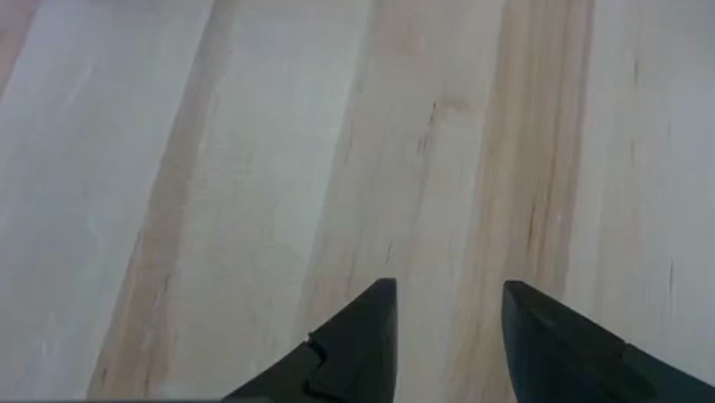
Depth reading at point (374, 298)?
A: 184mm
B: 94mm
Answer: B
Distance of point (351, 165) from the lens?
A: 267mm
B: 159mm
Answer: B
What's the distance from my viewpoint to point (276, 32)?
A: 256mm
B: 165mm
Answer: B
